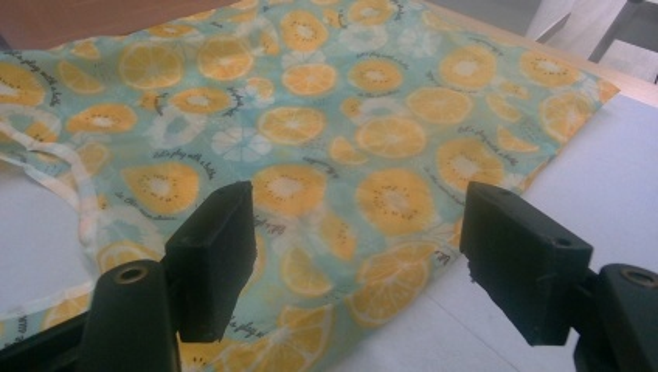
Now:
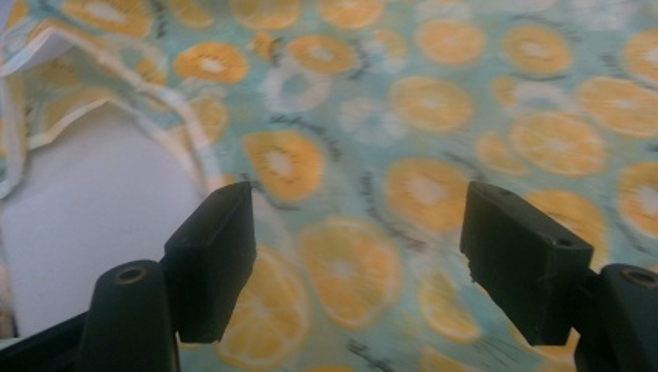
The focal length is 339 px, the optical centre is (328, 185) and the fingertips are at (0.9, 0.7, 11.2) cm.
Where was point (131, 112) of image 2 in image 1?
[20, 165]
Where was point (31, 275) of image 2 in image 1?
out of view
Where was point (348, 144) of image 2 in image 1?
[220, 164]
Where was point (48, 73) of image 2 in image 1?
out of view
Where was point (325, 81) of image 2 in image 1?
[201, 119]
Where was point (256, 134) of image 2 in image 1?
[139, 167]
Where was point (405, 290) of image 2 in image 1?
[268, 266]
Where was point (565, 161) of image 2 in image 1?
[397, 149]
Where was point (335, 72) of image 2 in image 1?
[211, 111]
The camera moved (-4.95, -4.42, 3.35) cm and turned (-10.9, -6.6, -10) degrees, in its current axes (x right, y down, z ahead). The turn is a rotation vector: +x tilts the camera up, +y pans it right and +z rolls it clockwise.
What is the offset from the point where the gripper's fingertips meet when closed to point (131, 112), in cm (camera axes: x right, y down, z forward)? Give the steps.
In image 1: (20, 165)
Lens distortion: small
With the camera's turn undone = (20, 165) rotated by (10.9, 6.6, 10) degrees = (87, 56)
Shift in y = 56 - 112 = -56 px
Pixels from centre = 56 - 185 = -129 px
Depth = (focal length · move down - pixels from centre · move ahead) / shift = (339 · (-4.42) - (-129) · 3.35) / (-56) = (-1498.38 - (-432.15)) / (-56) = -1066.23 / (-56) = 19.0 cm
Right of the camera ≈ -11.2 cm
Down from the camera ≈ -4.2 cm
From the fingertips = (right, down, depth) - fingertips = (-11.2, -4.2, 19.0) - (0.9, 0.7, 11.2) = (-12.1, -4.9, 7.8) cm
Between the fingers? no
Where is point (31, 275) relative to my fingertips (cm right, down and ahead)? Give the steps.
In image 1: out of view, so can't triangulate
Depth by eye ≈ 15.3 cm
Right of the camera ≈ -13.6 cm
Down from the camera ≈ 4.1 cm
From the fingertips = (right, down, depth) - fingertips = (-13.6, 4.1, 15.3) - (0.9, 0.7, 11.2) = (-14.5, 3.4, 4.1) cm
Between the fingers? no
